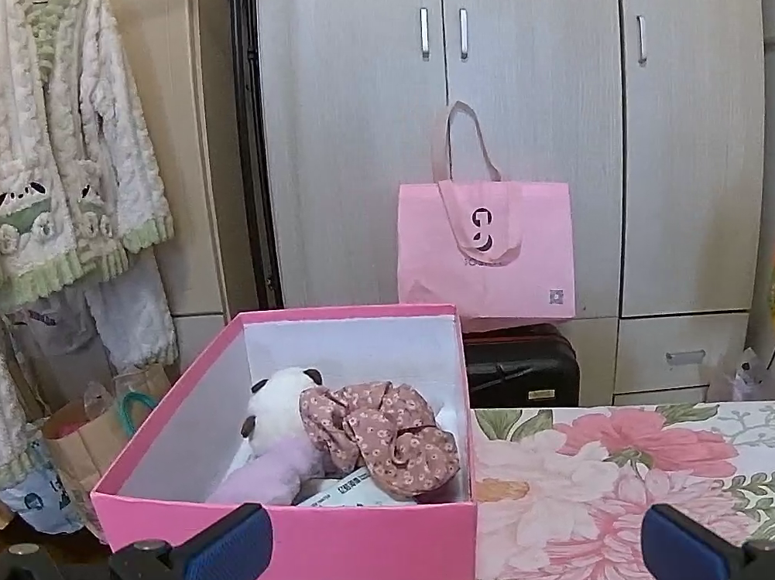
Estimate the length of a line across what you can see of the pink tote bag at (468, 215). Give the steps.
Physical size ≈ 30.4 cm
Opposite edges: (398, 217), (570, 214)
Apparent size = √((570 − 398)² + (217 − 214)²) = 172 px
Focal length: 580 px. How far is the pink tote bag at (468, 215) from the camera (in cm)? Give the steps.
Depth = focal length × physical size / apparent size = 580 × 30.4 / 172 = 102.5 cm
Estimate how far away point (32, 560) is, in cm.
7.4
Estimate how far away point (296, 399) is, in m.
0.437
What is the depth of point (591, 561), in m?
0.363
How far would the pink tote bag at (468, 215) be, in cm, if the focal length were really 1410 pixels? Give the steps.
Depth = focal length × physical size / apparent size = 1410 × 30.4 / 172 = 249.2 cm
